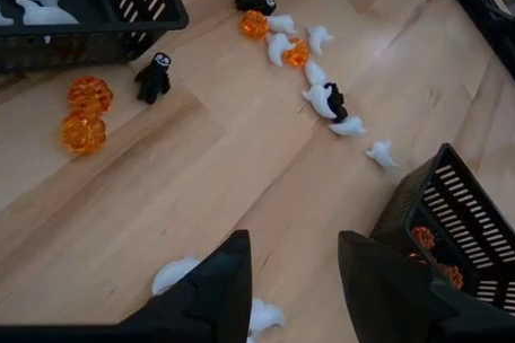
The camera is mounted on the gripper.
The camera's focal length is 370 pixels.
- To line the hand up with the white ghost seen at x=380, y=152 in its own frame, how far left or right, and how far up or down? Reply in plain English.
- It's 0.090 m right and 0.032 m down in the gripper's frame.
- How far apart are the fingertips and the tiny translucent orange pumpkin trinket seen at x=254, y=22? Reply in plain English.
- 0.242 m from the fingertips.
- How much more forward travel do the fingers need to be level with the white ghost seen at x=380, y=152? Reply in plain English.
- About 0.224 m.
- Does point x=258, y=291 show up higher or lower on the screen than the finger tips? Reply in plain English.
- Point x=258, y=291 is lower in the photo.
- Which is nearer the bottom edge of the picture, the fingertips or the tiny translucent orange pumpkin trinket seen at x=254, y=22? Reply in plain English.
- The fingertips are nearer the bottom of the picture than the tiny translucent orange pumpkin trinket seen at x=254, y=22.
